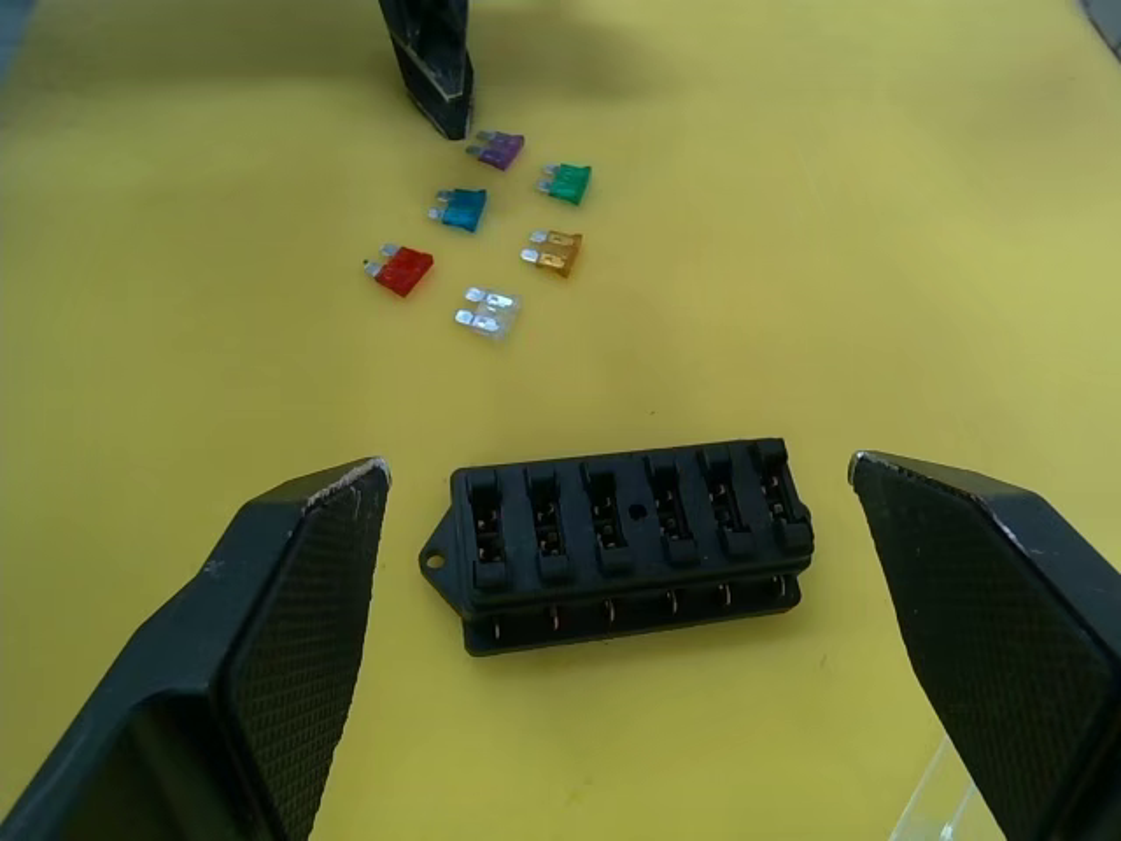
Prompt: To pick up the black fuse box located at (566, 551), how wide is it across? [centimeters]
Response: 5 centimeters.

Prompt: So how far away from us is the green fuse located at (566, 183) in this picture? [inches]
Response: 10 inches.

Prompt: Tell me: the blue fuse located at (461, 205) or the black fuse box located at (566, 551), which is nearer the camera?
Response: The black fuse box.

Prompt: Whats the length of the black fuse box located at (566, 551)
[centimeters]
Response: 10 centimeters.

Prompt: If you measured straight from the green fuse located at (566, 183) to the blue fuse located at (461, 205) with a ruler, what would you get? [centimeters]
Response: 4 centimeters.

